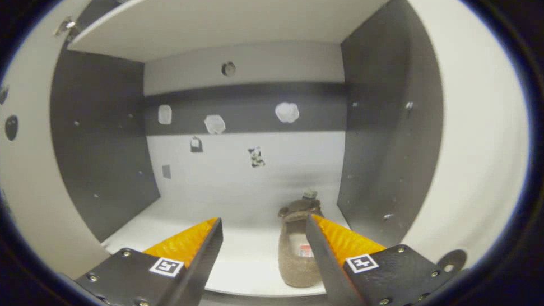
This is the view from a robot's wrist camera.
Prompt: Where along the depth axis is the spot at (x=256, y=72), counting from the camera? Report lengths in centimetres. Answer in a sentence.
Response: The range from the camera to the spot at (x=256, y=72) is 34cm.

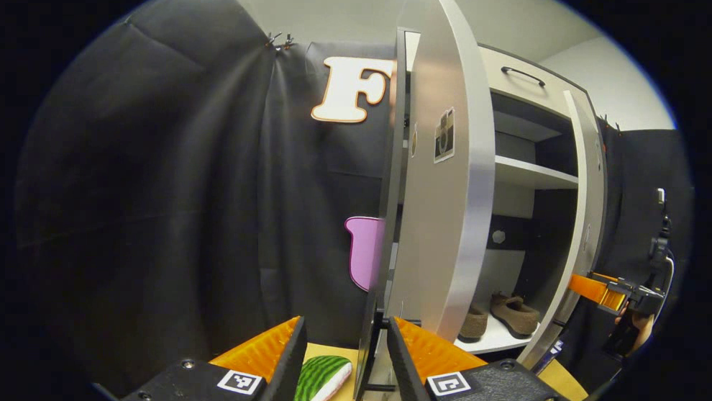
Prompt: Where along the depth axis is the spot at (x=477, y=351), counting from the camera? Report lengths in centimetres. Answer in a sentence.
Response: The range from the camera to the spot at (x=477, y=351) is 38cm.

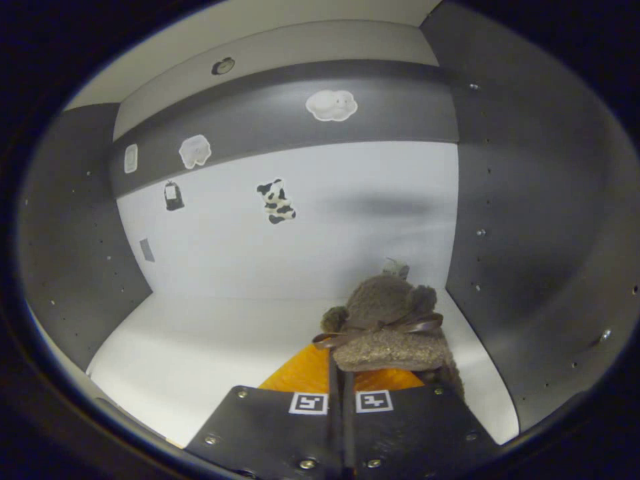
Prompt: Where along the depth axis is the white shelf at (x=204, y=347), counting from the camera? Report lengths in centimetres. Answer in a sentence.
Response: The range from the camera to the white shelf at (x=204, y=347) is 19cm.

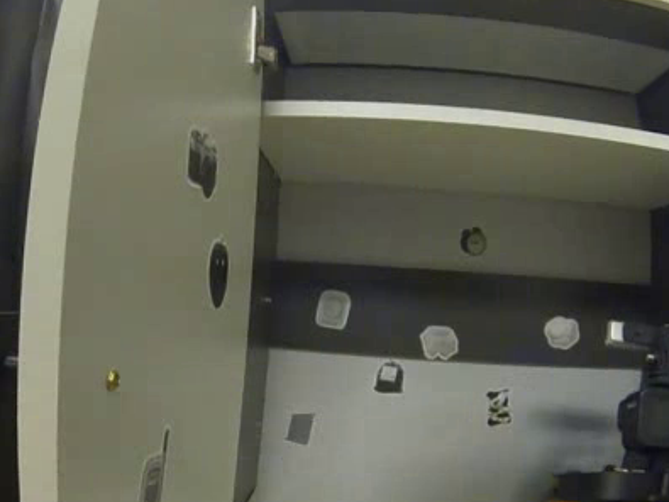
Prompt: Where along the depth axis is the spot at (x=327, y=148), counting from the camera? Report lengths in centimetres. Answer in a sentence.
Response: The range from the camera to the spot at (x=327, y=148) is 51cm.

